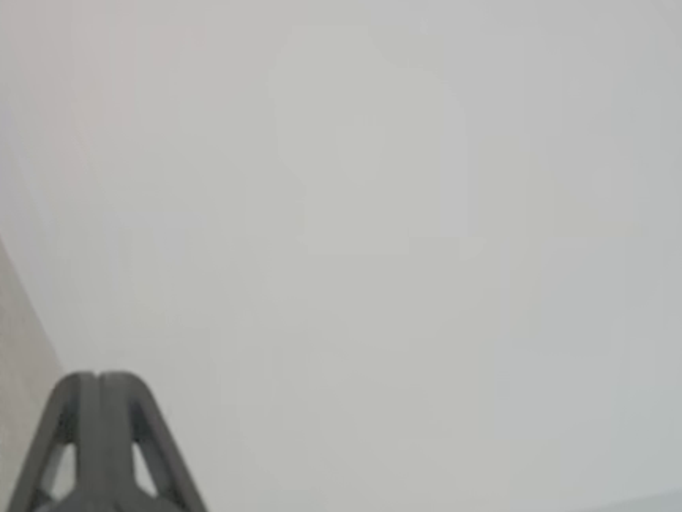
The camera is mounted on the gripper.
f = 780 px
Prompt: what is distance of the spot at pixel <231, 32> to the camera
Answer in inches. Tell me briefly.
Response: Roughly 21.2 in from the viewpoint.

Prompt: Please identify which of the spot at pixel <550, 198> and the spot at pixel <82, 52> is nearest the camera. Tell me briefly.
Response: The spot at pixel <82, 52>.

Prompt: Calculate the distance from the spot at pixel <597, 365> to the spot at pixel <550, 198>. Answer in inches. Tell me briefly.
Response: Approximately 6.9 in.

